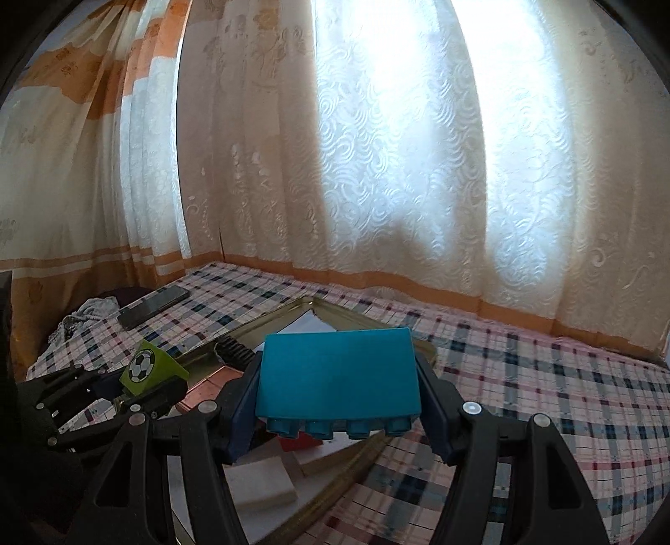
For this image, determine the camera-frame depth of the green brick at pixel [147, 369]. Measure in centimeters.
12.7
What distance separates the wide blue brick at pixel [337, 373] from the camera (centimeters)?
9.5
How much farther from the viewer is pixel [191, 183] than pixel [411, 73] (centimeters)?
26.5
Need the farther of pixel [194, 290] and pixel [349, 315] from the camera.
pixel [194, 290]
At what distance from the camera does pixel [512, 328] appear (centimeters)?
34.4
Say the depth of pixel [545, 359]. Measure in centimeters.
27.5
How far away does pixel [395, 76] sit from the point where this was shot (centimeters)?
28.1
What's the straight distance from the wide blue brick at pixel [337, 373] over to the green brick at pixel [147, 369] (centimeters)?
12.9
